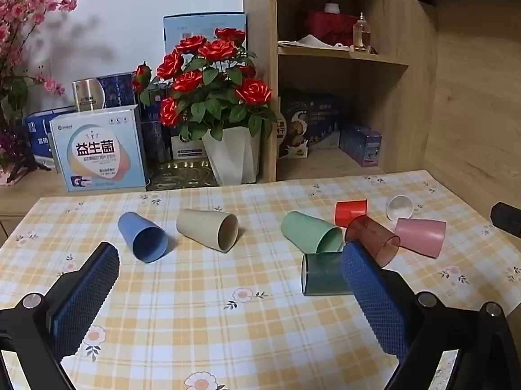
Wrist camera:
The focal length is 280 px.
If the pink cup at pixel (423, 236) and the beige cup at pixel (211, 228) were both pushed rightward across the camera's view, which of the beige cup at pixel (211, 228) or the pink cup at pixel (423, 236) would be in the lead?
The pink cup.
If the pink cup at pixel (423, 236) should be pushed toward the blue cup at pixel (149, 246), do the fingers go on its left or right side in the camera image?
Right.
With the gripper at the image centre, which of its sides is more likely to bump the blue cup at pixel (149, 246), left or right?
Left.
